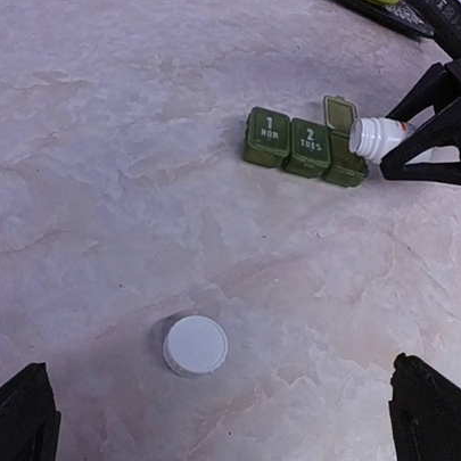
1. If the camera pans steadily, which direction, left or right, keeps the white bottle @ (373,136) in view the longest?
right
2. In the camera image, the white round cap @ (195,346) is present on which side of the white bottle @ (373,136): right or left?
left
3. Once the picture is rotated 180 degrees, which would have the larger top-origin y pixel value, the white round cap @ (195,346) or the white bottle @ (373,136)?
the white bottle
